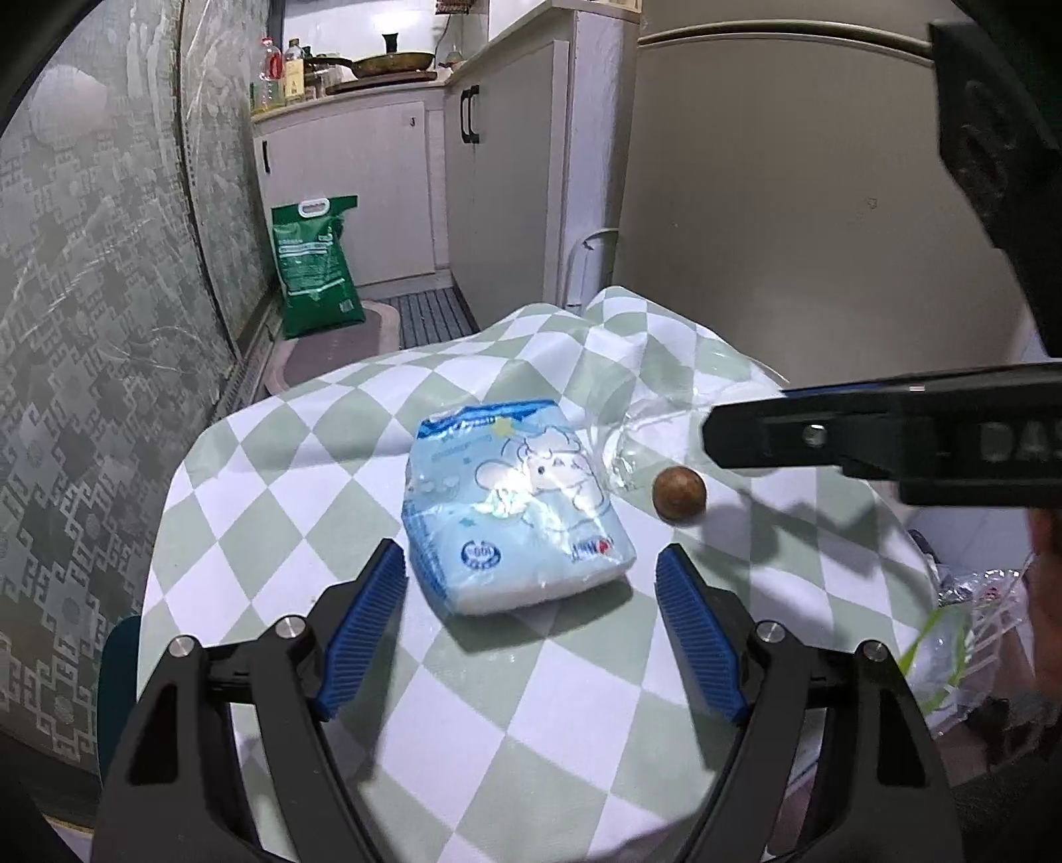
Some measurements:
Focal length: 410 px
Input: A tally swapped the sizes of the two items. Which item, the light blue tissue packet seen at (510, 520) or the brown nut seen at (680, 496), did it record as the small one?
Output: the light blue tissue packet
Input: Suppose the brown nut seen at (680, 496) and the green sack seen at (307, 229) swapped positions. From the camera's view, which side of the brown nut seen at (680, 496) would the green sack seen at (307, 229) sit on, left or right?
Output: right
Input: After mirroring the image horizontally, which of the two has the smaller x coordinate, the green sack seen at (307, 229) or the light blue tissue packet seen at (510, 520)?
Output: the light blue tissue packet
Input: If you cut out the light blue tissue packet seen at (510, 520) and the brown nut seen at (680, 496) and pasted them in a row reversing their left-to-right order, which would be leftmost, the light blue tissue packet seen at (510, 520) or the brown nut seen at (680, 496)?
Output: the brown nut
Input: With a gradient filter shading the lower part of the frame, which of the light blue tissue packet seen at (510, 520) or the green sack seen at (307, 229) receives heavier shading?
Output: the light blue tissue packet
Input: When handing tools across in bottom-to-top image order, which of the light blue tissue packet seen at (510, 520) or the green sack seen at (307, 229) passes over last?
Output: the green sack
